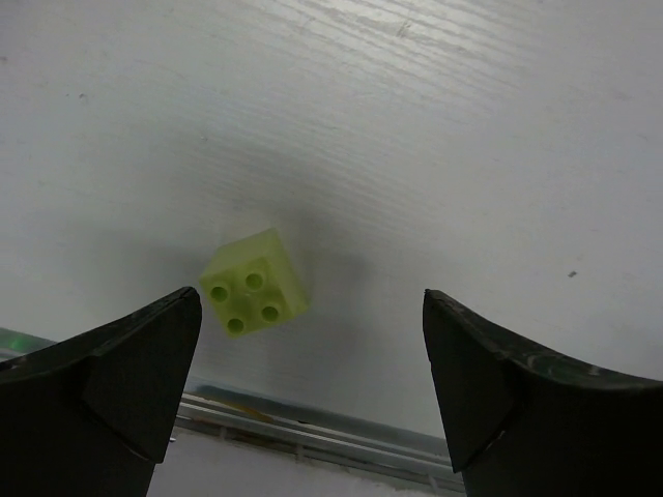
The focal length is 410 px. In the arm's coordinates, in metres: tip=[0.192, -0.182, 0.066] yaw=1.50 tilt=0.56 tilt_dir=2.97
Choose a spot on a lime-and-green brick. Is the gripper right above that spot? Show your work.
Lime-and-green brick: at (250, 282)
Going straight down, the gripper lands at: (307, 247)
Error right in the image ≈ -0.024 m
Error up in the image ≈ -0.003 m
Image right, in the arm's axes = (cos(yaw), sin(yaw)) = (cos(1.50), sin(1.50)) = (0.071, 0.997)
Image up, in the arm's axes = (-sin(yaw), cos(yaw)) = (-0.997, 0.071)
Move = error right · image right + error up · image up = -0.024 · (0.071, 0.997) + (-0.003) · (-0.997, 0.071) = (0.001, -0.024) m
Goal = tip + move = (0.192, -0.182) + (0.001, -0.024) = (0.193, -0.206) m
Length of the move = √(0.001² + (-0.024)²) = 0.024 m
Lined up (within 0.02 m)? 0.024 ≥ 0.02, so no
